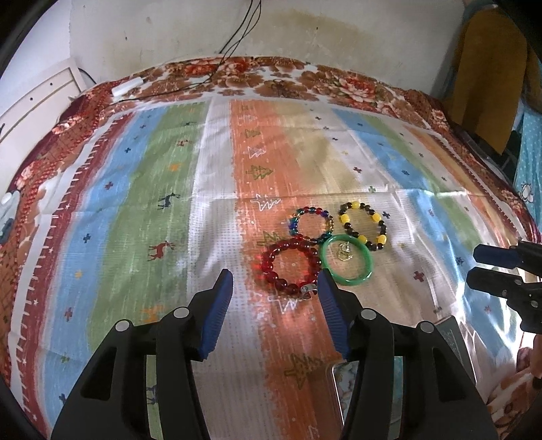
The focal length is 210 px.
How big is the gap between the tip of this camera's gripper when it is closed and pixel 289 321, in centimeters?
9.5

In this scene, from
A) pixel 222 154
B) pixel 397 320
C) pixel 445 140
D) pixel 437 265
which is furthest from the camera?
pixel 445 140

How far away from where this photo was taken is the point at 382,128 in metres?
0.569

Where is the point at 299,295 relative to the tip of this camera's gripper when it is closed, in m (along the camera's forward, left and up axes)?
(0.087, -0.027, -0.043)

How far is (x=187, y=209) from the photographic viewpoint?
26.8 cm

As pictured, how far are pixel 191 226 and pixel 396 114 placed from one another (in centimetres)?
94.8

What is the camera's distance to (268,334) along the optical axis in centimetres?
18.4

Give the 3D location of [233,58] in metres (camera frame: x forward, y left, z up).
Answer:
(0.690, 0.179, 0.725)

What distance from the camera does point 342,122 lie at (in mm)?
523

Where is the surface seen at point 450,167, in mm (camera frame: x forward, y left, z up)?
(523, -622, 201)

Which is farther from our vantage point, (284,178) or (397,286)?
(284,178)

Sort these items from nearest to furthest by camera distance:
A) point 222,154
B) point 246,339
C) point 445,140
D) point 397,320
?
point 246,339, point 397,320, point 222,154, point 445,140

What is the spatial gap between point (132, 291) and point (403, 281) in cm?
33.7

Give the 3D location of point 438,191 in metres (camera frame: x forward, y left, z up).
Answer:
(0.392, -0.404, 0.079)

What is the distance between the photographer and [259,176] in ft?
1.080

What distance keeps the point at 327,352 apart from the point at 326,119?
0.546 m

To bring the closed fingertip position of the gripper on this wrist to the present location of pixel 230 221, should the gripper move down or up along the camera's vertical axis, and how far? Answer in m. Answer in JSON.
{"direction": "up", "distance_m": 0.037}

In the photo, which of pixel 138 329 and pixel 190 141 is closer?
pixel 138 329

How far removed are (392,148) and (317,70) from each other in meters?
0.549

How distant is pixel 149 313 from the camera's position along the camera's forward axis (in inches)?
6.78

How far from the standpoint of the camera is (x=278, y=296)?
8.39 inches

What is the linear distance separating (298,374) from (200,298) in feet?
0.471

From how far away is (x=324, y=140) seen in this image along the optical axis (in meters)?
0.432

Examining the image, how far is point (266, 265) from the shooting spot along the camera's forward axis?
23.0 cm

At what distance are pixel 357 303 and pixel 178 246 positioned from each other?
8.31 inches

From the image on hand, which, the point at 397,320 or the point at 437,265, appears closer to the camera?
the point at 397,320

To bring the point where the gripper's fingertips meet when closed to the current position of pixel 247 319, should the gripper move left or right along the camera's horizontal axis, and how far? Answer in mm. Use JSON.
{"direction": "left", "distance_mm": 27}
